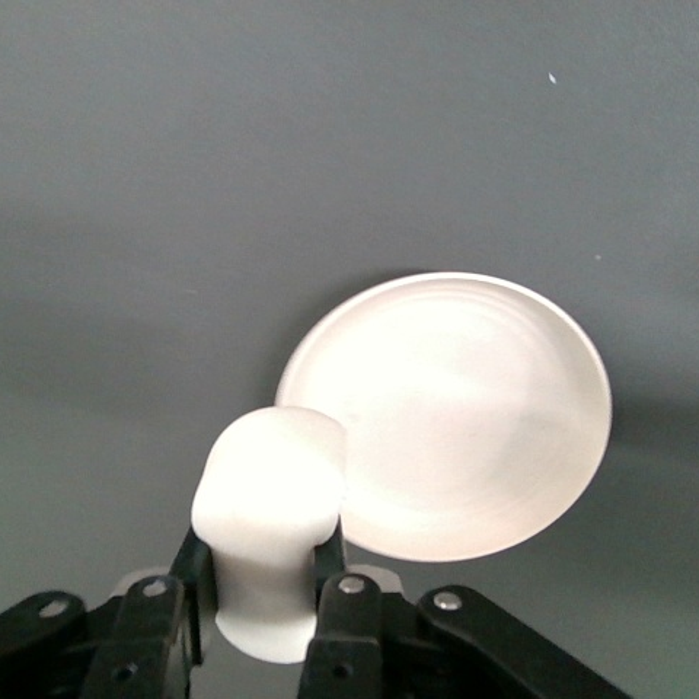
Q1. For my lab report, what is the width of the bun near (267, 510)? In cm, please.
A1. 3.4

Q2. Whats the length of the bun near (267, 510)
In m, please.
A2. 0.064

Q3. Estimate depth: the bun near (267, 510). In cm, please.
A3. 13.7

